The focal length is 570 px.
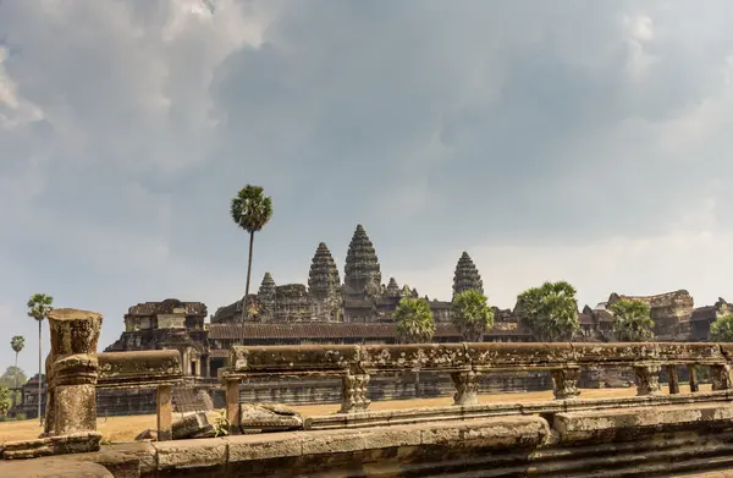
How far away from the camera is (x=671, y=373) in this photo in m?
10.1

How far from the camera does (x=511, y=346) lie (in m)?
7.97

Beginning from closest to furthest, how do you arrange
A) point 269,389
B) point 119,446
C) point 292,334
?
point 119,446 → point 269,389 → point 292,334

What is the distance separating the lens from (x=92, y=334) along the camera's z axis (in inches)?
192

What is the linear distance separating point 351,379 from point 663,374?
64.2 m

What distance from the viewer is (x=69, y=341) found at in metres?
4.79

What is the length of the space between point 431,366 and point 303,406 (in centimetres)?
3696

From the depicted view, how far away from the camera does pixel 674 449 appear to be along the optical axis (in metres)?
5.56

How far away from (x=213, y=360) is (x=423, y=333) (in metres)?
20.8

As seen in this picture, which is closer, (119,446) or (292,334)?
(119,446)

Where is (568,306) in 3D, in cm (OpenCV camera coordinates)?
(2118, 704, 5931)

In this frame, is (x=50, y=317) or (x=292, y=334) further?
(x=292, y=334)

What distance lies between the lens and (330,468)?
4402 mm

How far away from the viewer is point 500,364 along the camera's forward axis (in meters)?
7.75

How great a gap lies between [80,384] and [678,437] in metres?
5.60

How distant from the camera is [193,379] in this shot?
46531mm

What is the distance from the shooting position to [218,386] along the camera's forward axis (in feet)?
155

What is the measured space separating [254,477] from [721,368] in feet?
29.3

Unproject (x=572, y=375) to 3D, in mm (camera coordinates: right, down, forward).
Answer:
(2980, 1981, 8195)

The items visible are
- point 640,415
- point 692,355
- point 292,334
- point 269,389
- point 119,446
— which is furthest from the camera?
point 292,334

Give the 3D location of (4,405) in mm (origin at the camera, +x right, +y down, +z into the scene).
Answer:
(-33514, 15372, 52375)

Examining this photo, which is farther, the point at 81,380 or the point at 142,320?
the point at 142,320

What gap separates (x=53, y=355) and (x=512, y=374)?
5256cm
